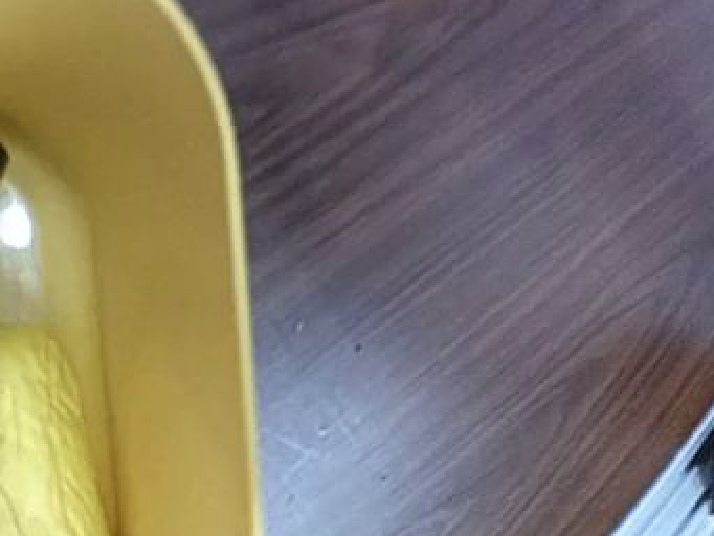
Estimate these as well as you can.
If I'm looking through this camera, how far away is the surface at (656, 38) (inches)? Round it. Roughly 15 in.
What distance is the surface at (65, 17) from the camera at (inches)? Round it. That's 5 in.
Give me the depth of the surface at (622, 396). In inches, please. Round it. 14 in.
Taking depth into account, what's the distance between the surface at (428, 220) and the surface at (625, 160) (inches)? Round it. Estimated: 5 in.
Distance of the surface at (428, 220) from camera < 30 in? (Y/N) Y
